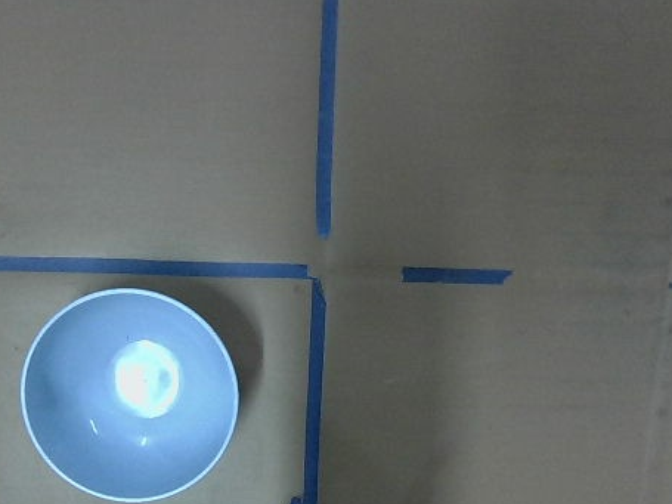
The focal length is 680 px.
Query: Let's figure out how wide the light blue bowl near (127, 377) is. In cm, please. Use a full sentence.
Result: For the light blue bowl near (127, 377), the width is 13.7 cm.
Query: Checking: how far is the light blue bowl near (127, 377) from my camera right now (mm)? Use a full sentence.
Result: The light blue bowl near (127, 377) is at a depth of 478 mm.
